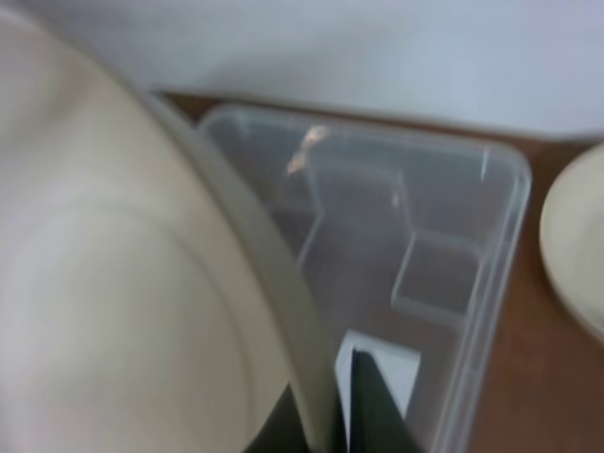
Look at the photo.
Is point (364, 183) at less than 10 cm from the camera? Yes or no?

no

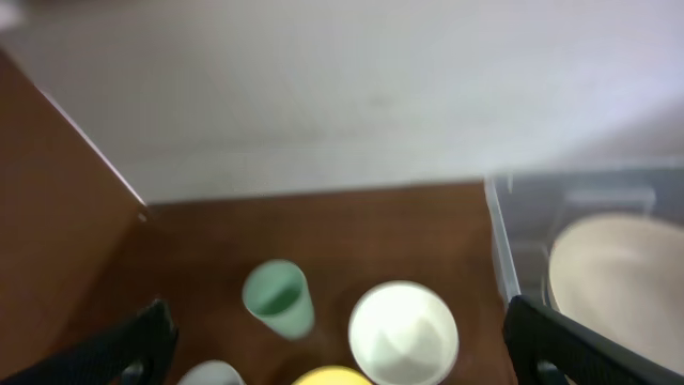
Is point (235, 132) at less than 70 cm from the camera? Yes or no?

yes

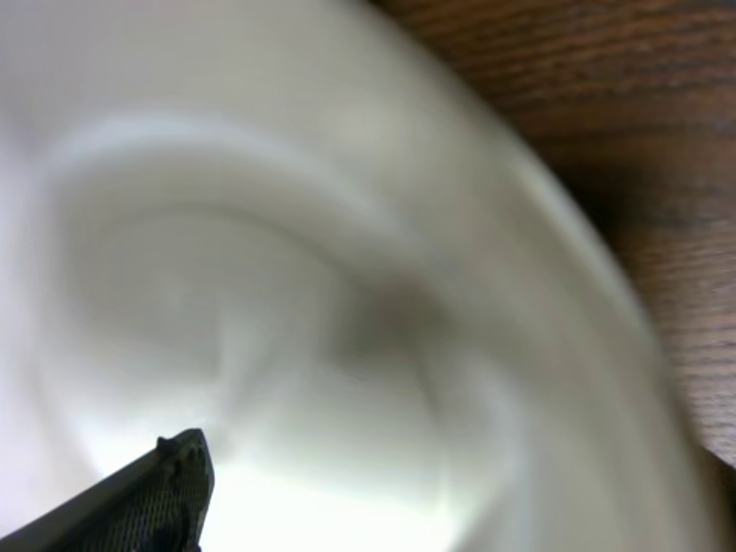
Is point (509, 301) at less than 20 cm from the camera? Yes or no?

yes

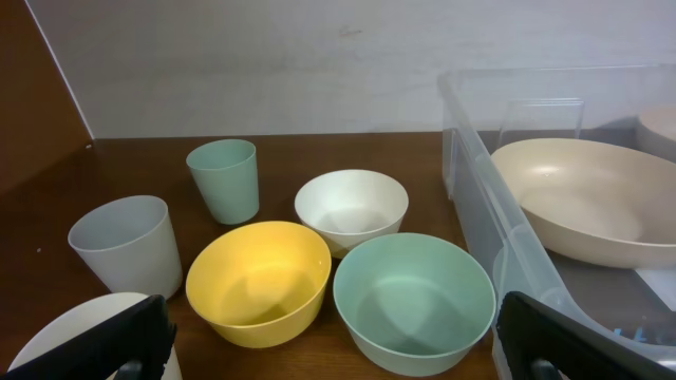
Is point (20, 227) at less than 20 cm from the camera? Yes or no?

no

